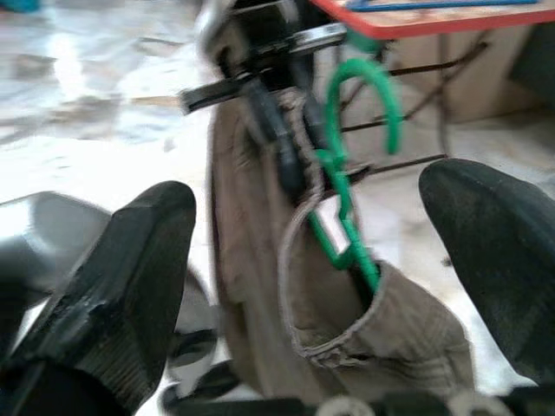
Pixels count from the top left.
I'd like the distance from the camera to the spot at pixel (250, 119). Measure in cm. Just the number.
22.2
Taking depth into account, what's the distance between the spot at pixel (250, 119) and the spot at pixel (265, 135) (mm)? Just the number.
20
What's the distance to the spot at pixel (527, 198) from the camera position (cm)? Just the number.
7.0
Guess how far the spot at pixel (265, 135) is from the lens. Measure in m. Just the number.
0.210
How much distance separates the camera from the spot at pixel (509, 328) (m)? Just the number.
0.071
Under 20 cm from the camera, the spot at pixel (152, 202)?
yep
